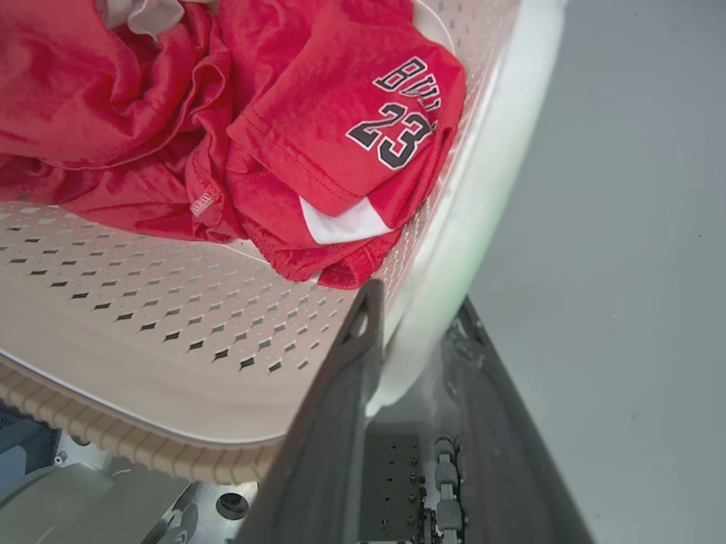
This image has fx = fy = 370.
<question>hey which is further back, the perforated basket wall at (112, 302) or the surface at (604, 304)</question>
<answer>That's the surface at (604, 304).</answer>
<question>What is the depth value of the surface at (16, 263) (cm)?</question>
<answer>Close to 19 centimeters.</answer>
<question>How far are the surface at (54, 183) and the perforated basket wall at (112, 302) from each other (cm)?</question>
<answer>The distance is about 9 centimeters.</answer>
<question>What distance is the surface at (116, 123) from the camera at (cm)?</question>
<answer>The surface at (116, 123) sits about 20 centimeters away.</answer>
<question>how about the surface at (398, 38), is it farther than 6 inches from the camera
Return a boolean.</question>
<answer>True</answer>
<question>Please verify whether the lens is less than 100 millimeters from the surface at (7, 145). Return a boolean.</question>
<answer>False</answer>
